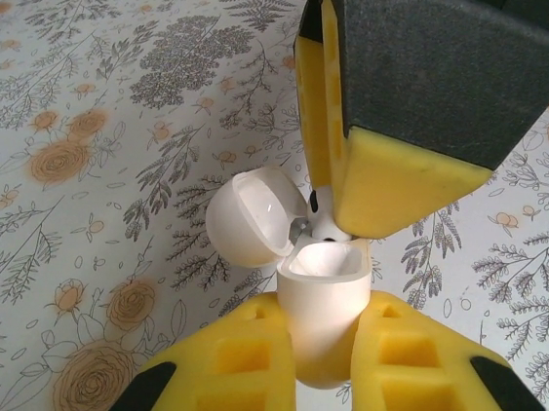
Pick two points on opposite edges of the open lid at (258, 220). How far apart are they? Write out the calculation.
Actual span ≈ 2.2 cm
Edge pixels: (223, 185), (290, 251)
Apparent span = sqrt((290 - 223)^2 + (251 - 185)^2) = 94 px
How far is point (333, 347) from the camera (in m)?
0.078
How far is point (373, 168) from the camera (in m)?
0.083
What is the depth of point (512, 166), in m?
0.280
